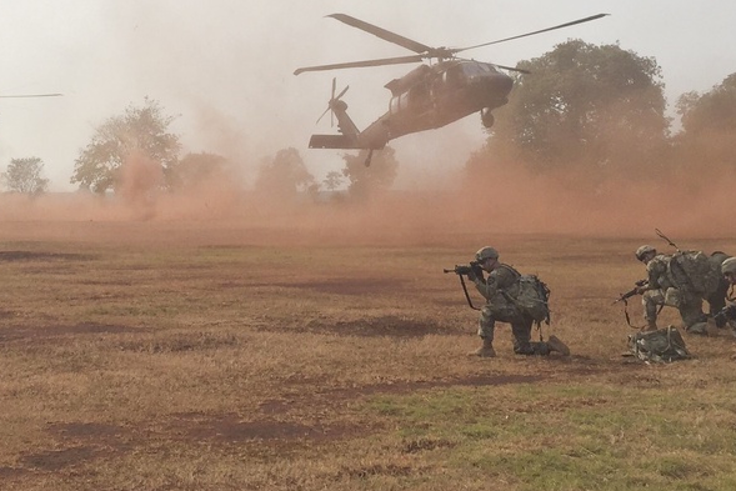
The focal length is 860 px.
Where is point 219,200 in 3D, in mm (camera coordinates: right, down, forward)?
(-12338, -3730, 70763)

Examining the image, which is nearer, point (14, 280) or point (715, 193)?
point (14, 280)

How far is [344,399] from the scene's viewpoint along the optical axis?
999 cm

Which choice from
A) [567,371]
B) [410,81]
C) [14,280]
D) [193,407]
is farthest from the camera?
[410,81]

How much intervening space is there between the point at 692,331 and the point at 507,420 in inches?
259

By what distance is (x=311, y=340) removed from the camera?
13603mm

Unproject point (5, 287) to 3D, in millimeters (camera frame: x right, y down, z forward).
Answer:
(-8968, 1053, 20910)

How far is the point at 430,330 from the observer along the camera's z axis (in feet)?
49.2

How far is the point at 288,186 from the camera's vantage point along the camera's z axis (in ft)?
246

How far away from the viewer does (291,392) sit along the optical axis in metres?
10.2

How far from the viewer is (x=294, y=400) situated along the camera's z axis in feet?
32.5

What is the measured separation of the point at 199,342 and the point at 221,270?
12657mm

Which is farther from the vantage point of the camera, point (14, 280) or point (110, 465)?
point (14, 280)

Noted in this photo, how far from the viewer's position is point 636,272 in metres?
25.0

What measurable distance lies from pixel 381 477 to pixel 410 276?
1705 cm

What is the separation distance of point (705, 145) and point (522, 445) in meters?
56.4

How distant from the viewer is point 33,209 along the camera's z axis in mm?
76730

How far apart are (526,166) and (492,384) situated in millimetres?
53066

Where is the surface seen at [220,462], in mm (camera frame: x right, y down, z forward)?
(-1299, 1912, 7539)

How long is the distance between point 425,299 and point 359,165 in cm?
5728

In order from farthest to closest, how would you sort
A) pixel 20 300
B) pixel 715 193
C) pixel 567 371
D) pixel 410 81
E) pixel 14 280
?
pixel 715 193 > pixel 410 81 > pixel 14 280 > pixel 20 300 > pixel 567 371

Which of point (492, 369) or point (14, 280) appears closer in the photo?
point (492, 369)

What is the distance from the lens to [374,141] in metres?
32.8
